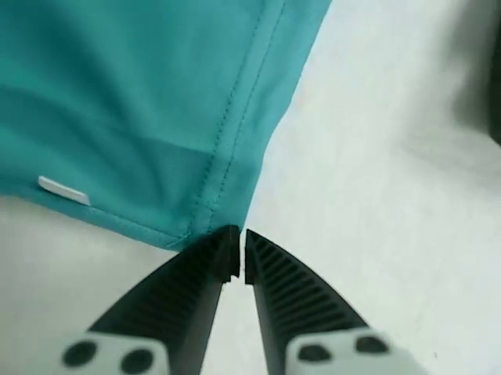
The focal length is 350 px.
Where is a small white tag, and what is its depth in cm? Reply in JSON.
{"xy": [63, 190], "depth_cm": 13.0}
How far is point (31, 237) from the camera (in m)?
0.15
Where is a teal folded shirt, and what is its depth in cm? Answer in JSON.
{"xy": [142, 94], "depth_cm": 12.6}
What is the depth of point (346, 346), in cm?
7.5
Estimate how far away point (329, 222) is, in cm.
15.0
